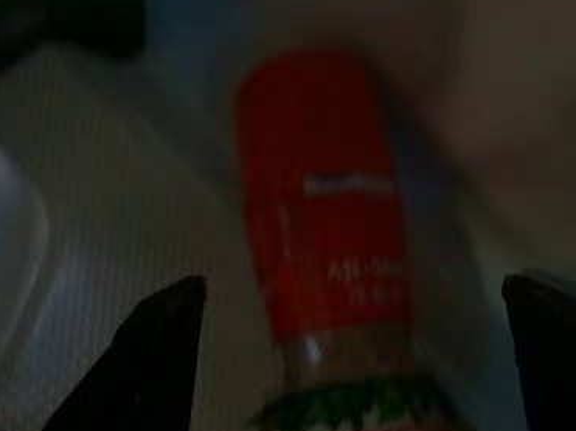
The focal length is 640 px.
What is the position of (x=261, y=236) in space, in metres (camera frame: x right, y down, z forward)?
(-0.005, 0.004, 0.119)

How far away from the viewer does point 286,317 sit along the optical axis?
115 millimetres

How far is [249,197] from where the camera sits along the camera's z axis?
12.8 centimetres

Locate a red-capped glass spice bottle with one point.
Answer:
[354,402]

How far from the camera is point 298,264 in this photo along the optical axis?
115mm

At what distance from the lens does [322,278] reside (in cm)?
11.4

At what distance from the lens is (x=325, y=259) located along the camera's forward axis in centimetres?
11.6

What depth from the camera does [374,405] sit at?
102 mm

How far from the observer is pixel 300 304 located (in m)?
0.113

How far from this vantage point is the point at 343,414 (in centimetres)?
10.2

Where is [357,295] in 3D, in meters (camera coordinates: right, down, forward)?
(0.013, 0.015, 0.114)
